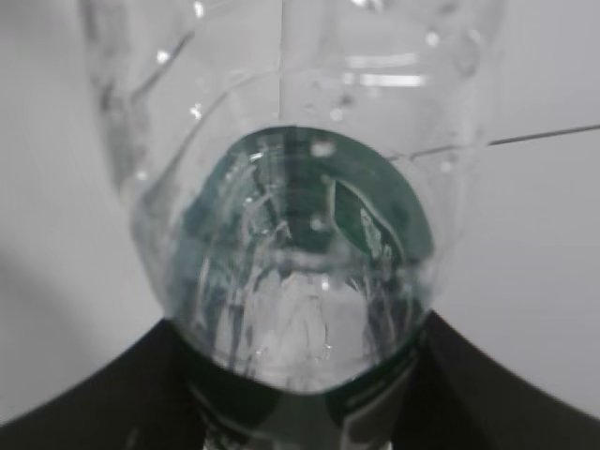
The camera sees the spot at pixel (155, 412) at a depth of 6.6 cm.
The spot at pixel (8, 173) sits 19.0 cm from the camera.
Along the camera's viewing axis, the spot at pixel (572, 419) is 6.2 cm out.
The spot at pixel (95, 203) is at a depth of 23.6 cm.
The z-distance from the camera to the spot at pixel (53, 239) is 20.5 cm.
